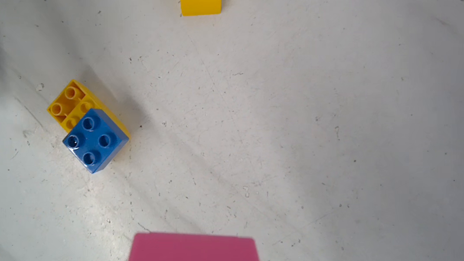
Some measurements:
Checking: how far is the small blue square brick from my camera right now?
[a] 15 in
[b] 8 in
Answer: b
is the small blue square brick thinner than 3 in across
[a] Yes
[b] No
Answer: a
